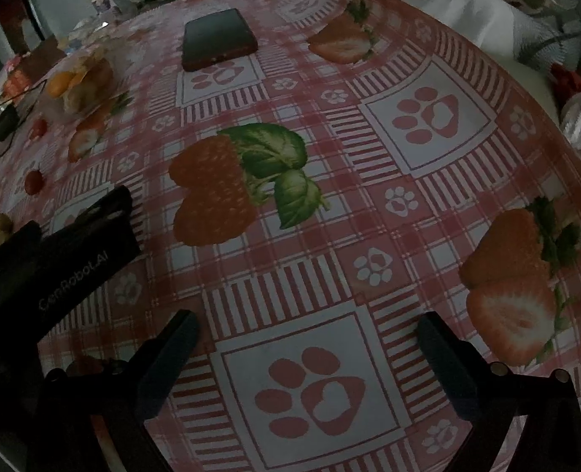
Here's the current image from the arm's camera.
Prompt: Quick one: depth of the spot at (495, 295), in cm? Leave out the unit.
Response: 10.1

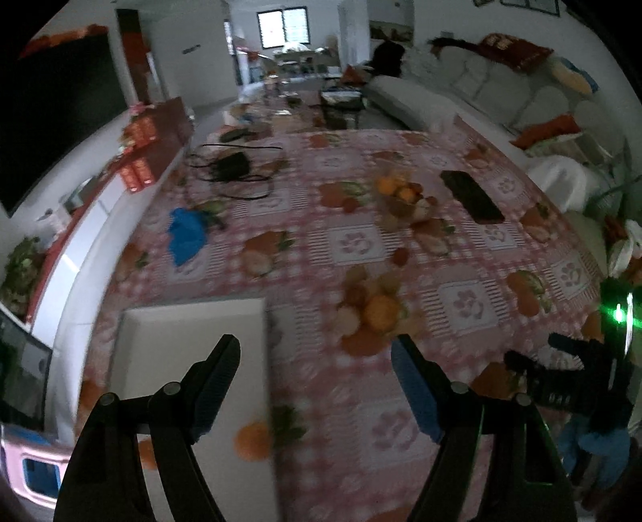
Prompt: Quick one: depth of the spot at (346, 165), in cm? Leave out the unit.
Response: 47.3

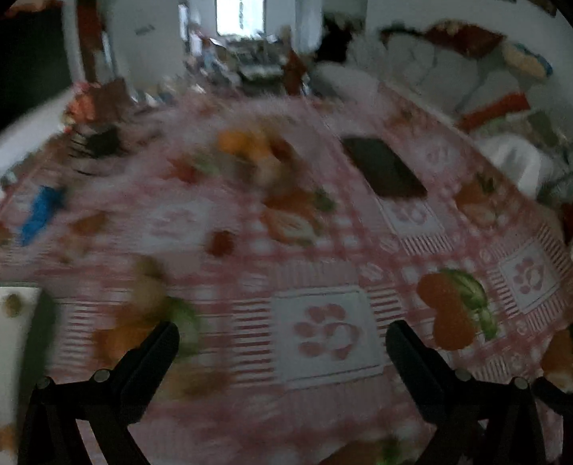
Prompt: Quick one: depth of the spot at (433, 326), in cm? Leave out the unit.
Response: 15.9

